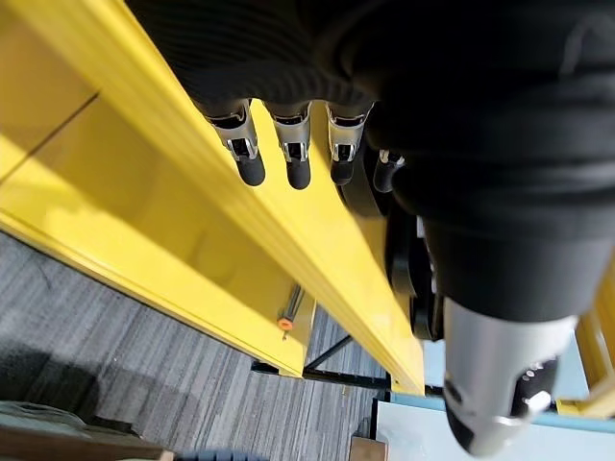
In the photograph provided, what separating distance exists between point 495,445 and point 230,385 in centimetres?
85.1

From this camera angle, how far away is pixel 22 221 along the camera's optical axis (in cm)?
37.2

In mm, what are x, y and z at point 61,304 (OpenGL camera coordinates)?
(-417, -94, -497)

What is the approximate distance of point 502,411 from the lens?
70mm

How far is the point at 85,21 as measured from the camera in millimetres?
115

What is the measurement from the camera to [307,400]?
1126mm

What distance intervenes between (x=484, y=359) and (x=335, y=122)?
0.356 feet

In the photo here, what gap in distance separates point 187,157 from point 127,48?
0.173 feet

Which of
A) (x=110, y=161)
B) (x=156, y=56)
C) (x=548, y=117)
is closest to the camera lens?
(x=548, y=117)

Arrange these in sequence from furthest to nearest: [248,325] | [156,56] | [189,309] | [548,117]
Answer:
[248,325] > [189,309] > [156,56] > [548,117]

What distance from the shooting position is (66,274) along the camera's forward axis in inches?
19.96

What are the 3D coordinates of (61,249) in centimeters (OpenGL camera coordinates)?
(-34.0, -0.2, -40.5)

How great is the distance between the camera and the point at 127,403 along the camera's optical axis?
57.5 cm

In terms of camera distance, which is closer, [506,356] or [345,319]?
[506,356]

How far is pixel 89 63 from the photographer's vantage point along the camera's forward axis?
0.424 ft

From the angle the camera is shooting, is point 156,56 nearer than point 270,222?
Yes

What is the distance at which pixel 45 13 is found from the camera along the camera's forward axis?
0.376 feet

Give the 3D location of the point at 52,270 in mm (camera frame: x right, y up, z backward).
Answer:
(-425, -37, -490)

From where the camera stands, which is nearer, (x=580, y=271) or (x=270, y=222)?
(x=580, y=271)

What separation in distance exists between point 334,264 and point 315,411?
43.46 inches

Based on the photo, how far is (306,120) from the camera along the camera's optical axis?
0.445 feet

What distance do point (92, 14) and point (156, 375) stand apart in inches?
26.63

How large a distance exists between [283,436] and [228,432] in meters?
0.272
